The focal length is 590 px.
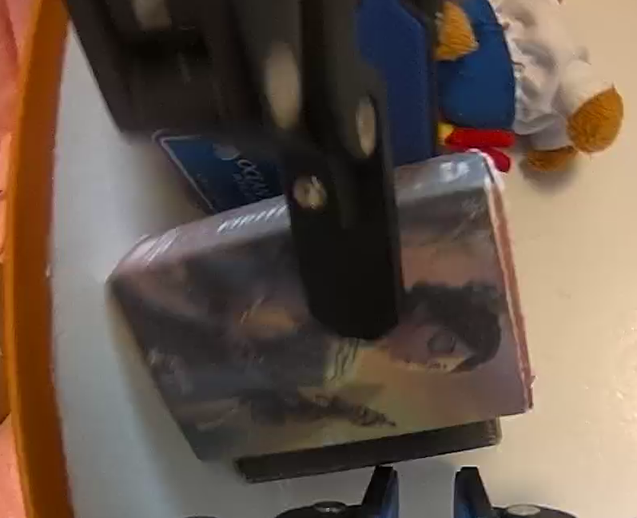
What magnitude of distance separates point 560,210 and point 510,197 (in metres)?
0.018

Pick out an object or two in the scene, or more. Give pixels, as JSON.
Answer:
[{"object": "dark flat box", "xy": [357, 452]}]

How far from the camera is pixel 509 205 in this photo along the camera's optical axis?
0.197 metres

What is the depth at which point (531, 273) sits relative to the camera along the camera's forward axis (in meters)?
0.190

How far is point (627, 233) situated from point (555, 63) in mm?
67

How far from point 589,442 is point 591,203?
8.0 centimetres

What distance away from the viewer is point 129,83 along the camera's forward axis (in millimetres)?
81

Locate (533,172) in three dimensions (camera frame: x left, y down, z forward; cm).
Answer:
(-7.2, -3.1, 19.9)

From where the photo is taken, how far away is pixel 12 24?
0.247 metres

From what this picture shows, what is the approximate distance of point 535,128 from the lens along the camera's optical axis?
0.199 meters

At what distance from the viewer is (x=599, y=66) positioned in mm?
202

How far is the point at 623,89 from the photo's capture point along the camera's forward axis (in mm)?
197

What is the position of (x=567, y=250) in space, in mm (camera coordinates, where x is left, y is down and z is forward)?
(-80, -4, 188)

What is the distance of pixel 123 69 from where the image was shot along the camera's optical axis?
80 millimetres
